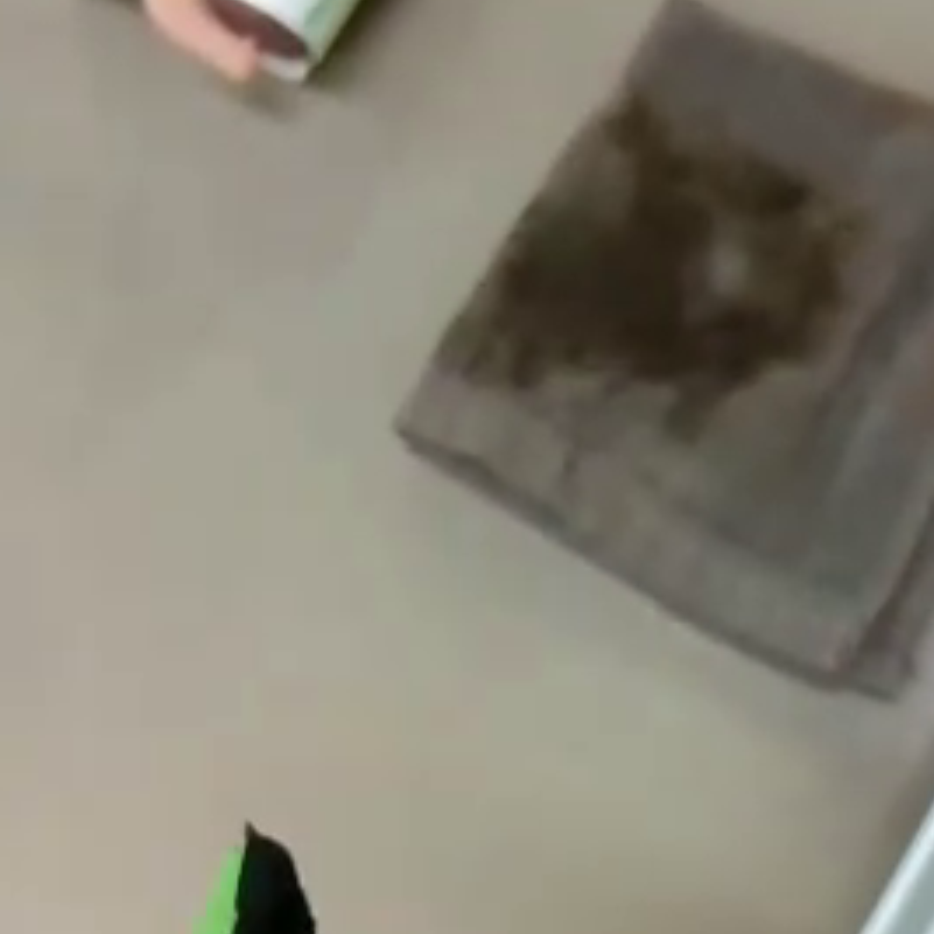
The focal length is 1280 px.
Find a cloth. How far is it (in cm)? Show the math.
Pixel: (732, 358)
Edge pixels: (636, 582), (883, 87)
Span in pixels = √((883 - 636)² + (582 - 87)²) = 553 px
Physical span ≈ 16.0 cm
Depth = focal length · physical span / span in pixels = 1280 · 16.0 / 553 = 37.0 cm
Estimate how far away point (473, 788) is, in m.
0.358
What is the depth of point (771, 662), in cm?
34.5
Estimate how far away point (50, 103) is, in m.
0.447
